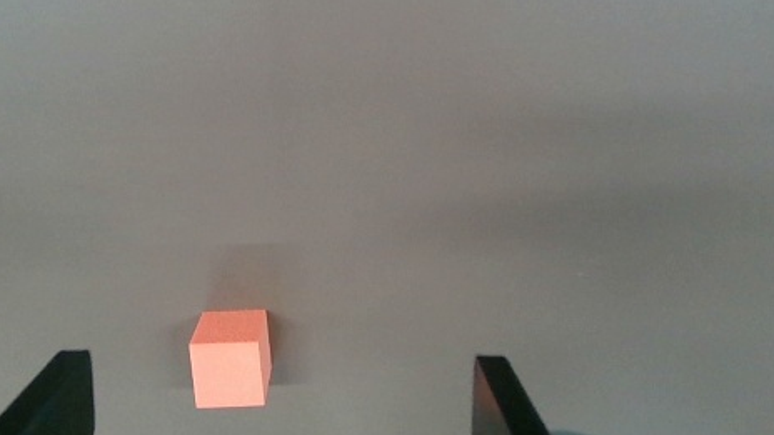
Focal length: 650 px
**How wide is the orange block, for grasping purposes? (Unit: inches)**
2.6 in

